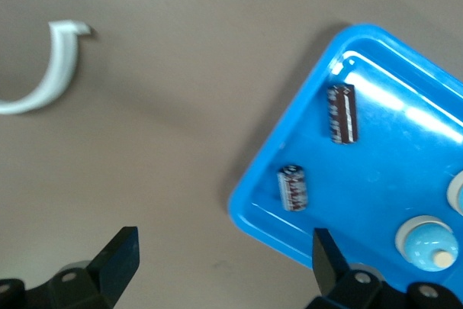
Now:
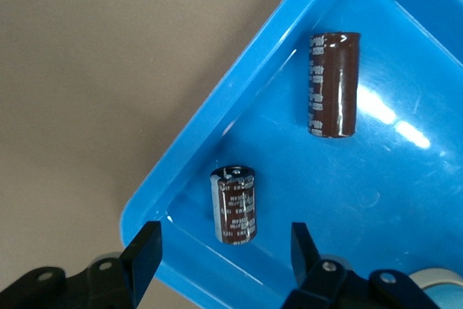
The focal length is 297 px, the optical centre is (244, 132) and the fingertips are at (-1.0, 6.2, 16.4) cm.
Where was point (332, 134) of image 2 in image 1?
[346, 142]
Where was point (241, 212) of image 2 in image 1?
[299, 192]
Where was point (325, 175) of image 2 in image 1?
[345, 165]
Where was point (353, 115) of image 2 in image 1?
[356, 130]
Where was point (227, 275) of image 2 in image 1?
[293, 231]
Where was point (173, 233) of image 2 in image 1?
[256, 210]
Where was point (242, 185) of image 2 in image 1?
[298, 176]
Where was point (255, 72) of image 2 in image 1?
[297, 114]
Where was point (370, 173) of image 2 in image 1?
[372, 161]
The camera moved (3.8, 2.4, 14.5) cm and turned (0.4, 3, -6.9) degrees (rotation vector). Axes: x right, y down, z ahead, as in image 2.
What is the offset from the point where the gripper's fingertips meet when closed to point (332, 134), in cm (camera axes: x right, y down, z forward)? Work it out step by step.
Same point in image 1: (346, 142)
Lens distortion: small
Without the rotation = (346, 142) rotated by (-0.4, -3, 6.9) degrees = (327, 155)
Parallax in y = 155 - 134 = 21 px
Pixels from centre = 155 - 132 = 23 px
Depth = (focal length · move down - pixels from centre · move ahead) / parallax = (297 · 2.4 - 23 · 14.5) / 21 = (712.8 - 333.5) / 21 = 379.3 / 21 = 18.1 cm
Right of the camera = (x - centre x) · depth / focal length = (332 - 244) · 18.1 / 297 = 5.4 cm
Down from the camera = (y - centre y) · depth / focal length = (134 - 132) · 18.1 / 297 = 0.1 cm
From the fingertips = (right, down, depth) - fingertips = (5.4, 0.1, 18.1) - (-1.0, 6.2, 16.4) = (6.4, -6.1, 1.7) cm
Is that point where the fingertips would close? no
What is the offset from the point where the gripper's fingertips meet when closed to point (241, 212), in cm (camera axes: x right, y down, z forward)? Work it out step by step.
Same point in image 1: (299, 192)
Lens distortion: small
Without the rotation = (299, 192) rotated by (-0.4, -3, 6.9) degrees = (276, 199)
Parallax in x = 276 - 241 = 35 px
Pixels from centre = 276 - 244 = 32 px
Depth = (focal length · move right - pixels from centre · move ahead) / parallax = (297 · 3.8 - 32 · 14.5) / 35 = (1128.6 - 464) / 35 = 664.6 / 35 = 19.0 cm
Right of the camera = (x - centre x) · depth / focal length = (241 - 244) · 19.0 / 297 = -0.2 cm
Down from the camera = (y - centre y) · depth / focal length = (212 - 132) · 19.0 / 297 = 5.1 cm
From the fingertips = (right, down, depth) - fingertips = (-0.2, 5.1, 19.0) - (-1.0, 6.2, 16.4) = (0.8, -1.1, 2.6) cm
Is that point where the fingertips would close? no
